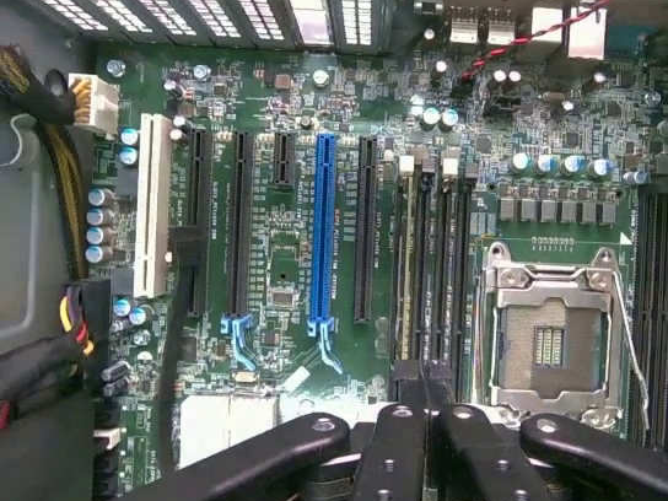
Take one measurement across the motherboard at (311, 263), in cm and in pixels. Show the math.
Physical size: about 28.6 cm
Endpoints: (91, 269), (658, 256)
Size in the image = sqrt((658 - 91)^2 + (269 - 256)^2) = 567 px
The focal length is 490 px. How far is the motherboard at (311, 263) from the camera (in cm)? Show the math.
Depth = focal length * physical size / size in the image = 490 * 28.6 / 567 = 24.7 cm
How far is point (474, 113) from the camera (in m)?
0.246
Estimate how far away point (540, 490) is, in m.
0.077
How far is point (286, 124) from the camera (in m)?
0.242
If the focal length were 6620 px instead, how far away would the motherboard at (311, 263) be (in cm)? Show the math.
Depth = focal length * physical size / size in the image = 6620 * 28.6 / 567 = 333.9 cm
